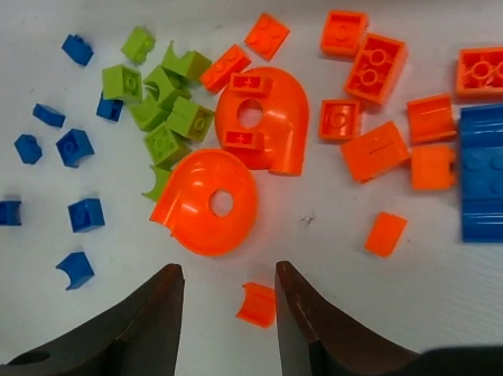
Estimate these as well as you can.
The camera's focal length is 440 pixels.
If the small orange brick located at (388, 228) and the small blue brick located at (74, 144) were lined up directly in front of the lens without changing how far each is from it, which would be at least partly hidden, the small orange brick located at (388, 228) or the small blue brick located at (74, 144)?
the small blue brick
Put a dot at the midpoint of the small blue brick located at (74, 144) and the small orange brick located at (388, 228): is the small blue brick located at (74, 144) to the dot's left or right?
left
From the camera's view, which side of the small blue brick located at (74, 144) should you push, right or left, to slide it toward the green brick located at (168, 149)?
left
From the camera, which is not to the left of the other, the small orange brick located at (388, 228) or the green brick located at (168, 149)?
the small orange brick
